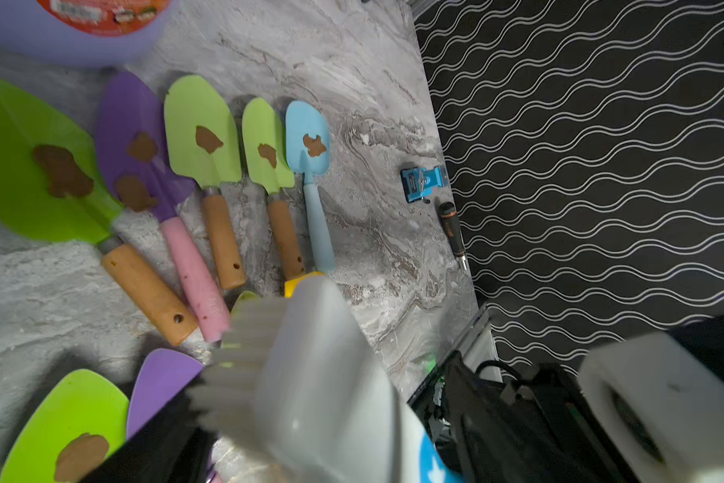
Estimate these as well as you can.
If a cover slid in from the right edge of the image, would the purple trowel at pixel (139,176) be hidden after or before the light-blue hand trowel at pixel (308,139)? After.
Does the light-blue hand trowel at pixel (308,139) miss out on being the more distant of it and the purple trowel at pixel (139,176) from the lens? No.
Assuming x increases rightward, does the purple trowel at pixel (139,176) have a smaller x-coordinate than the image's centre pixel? Yes.
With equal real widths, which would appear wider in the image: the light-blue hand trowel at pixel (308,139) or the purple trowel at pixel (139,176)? The purple trowel.
